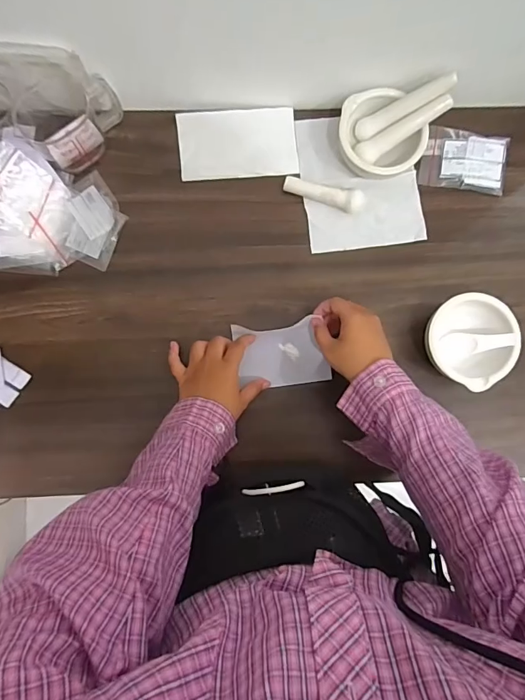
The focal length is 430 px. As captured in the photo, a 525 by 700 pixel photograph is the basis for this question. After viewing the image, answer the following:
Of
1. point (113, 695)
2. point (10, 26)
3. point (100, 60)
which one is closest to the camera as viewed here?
point (113, 695)

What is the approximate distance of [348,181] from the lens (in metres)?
0.51

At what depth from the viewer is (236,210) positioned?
19.97 inches

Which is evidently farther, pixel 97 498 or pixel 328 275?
pixel 328 275

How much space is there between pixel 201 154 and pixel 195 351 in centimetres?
23.9

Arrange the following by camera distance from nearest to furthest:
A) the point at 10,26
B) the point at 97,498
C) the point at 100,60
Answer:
the point at 97,498 < the point at 10,26 < the point at 100,60

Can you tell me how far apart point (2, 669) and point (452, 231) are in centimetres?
56.7

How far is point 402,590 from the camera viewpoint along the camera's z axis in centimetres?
35.0

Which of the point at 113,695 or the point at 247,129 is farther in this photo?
the point at 247,129

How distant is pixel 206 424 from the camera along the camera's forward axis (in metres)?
0.41

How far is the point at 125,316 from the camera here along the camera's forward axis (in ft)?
1.66

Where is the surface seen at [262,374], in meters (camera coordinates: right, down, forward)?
(0.000, 0.029, 0.500)

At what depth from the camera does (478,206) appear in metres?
0.53

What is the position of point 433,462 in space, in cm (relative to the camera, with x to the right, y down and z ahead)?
(14.1, 9.2, 35.4)

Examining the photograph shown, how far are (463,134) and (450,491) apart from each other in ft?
1.39

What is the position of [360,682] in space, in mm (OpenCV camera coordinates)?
(49, 167, 216)

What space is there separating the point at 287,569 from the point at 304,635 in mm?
70

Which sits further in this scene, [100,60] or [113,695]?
[100,60]

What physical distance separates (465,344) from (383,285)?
0.370ft

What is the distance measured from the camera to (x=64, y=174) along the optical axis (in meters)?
0.49

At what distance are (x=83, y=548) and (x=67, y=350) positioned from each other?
0.788 feet

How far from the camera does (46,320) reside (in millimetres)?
493

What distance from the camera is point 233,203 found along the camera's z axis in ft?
1.66
